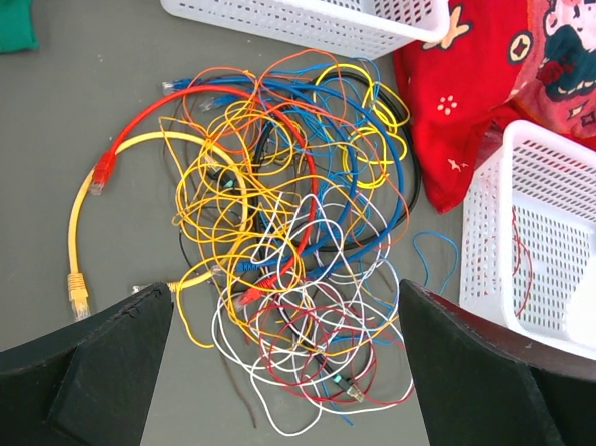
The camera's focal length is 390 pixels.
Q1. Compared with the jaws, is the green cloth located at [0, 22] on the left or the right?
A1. left

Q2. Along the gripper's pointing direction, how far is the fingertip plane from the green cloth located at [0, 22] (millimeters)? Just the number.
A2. 275

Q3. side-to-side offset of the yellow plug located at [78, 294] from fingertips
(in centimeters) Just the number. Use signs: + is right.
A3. -17.3

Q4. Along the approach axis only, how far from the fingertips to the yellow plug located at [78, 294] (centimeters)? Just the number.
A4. 9.4

